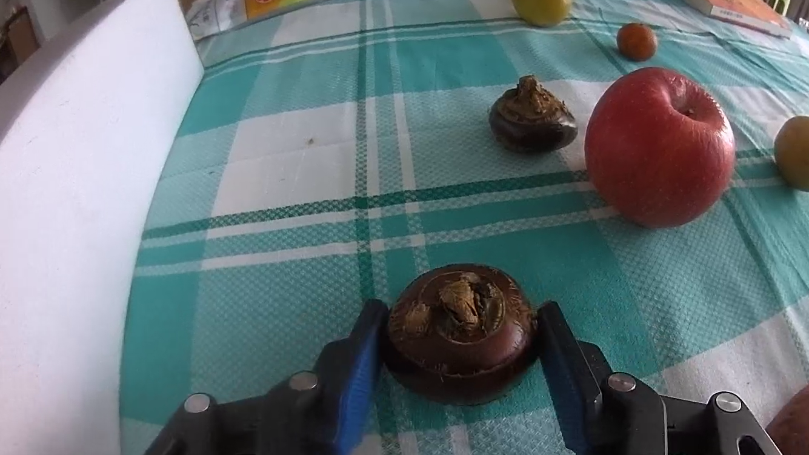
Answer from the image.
If the red apple got shoved away from the brown oval fruit at column 459, row 341, would it move to the right from the camera's view?
yes
The gripper is over the brown oval fruit at column 459, row 341 and must go to the red apple. Which way across the image should it move, right or left?
right
If the dark brown fruit at column 529, row 119 were pushed a little toward the right edge of the frame, would it get farther from the centre?
yes
Rotate this image 180 degrees: would the brown oval fruit at column 459, row 341 then appear lower than the dark brown fruit at column 529, row 119?
no
